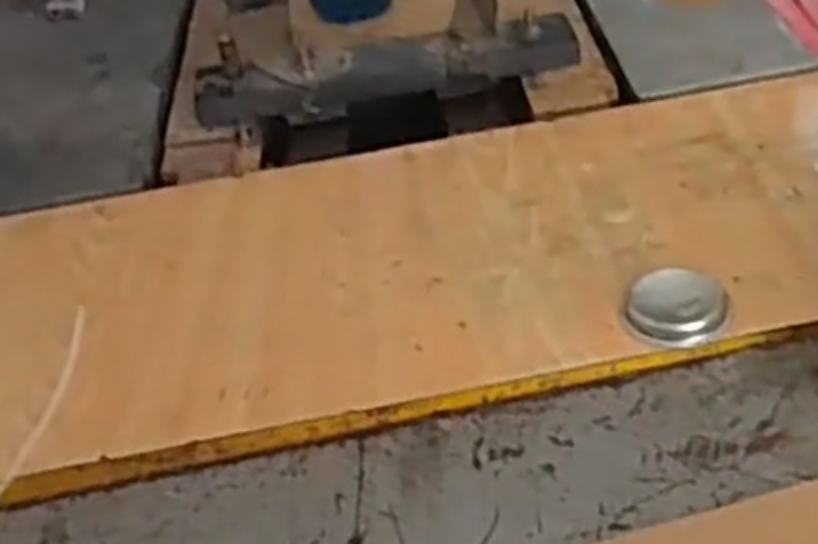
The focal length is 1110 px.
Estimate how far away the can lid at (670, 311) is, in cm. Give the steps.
Edge pixels: (623, 307), (729, 307)
Actual span ≈ 4.7 cm
Apparent span = 729 - 623 = 106 px
Distance = focal length * actual span / apparent span = 1110 * 4.7 / 106 = 49.2 cm
